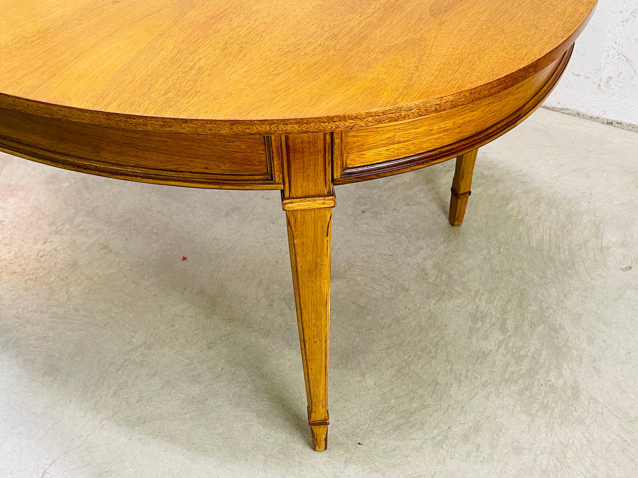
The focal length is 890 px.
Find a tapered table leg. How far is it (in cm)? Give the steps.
Pixel: (311, 261)
Edge pixels: (304, 136), (319, 449)
Apparent span = sqrt((319 - 304)^2 + (449 - 136)^2) = 313 px
Physical span: about 58.0 cm
Depth = focal length * physical span / apparent span = 890 * 58.0 / 313 = 164.9 cm
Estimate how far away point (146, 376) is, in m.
2.12
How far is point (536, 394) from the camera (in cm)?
205.9
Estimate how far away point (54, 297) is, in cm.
233.1
